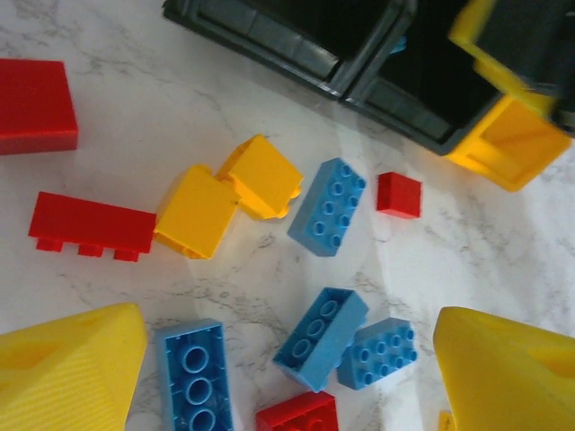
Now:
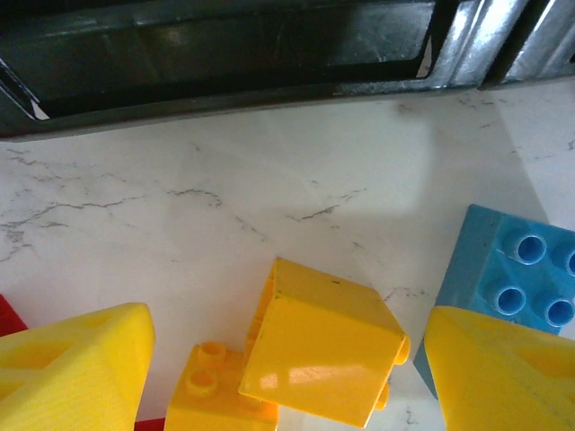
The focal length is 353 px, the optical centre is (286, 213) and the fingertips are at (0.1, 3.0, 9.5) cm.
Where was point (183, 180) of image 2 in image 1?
[205, 88]
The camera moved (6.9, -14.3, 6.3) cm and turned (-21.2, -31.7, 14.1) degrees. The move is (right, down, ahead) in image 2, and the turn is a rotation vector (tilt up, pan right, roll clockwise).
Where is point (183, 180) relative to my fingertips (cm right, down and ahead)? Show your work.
Match in image 1: (205, 88)
Lens distortion: small
Without the rotation = (205, 88) rotated by (21.2, 31.7, -14.1) degrees = (355, -88)
Parallax in y = -88 - 180 = -268 px
Pixels from centre = -88 - 213 = -301 px
Depth = (focal length * move down - pixels from centre * move ahead) / parallax = (353 * (-14.3) - (-301) * 6.3) / (-268) = (-5047.9 - (-1896.3)) / (-268) = -3151.6 / (-268) = 11.8 cm
Right of the camera = (x - centre x) * depth / focal length = (183 - 286) * 11.8 / 353 = -3.4 cm
Down from the camera = (y - centre y) * depth / focal length = (180 - 213) * 11.8 / 353 = -1.1 cm
Offset = (right, down, depth) - fingertips = (-3.4, -1.1, 11.8) - (0.1, 3.0, 9.5) = (-3.5, -4.1, 2.3) cm
Is that point where the fingertips would close? no
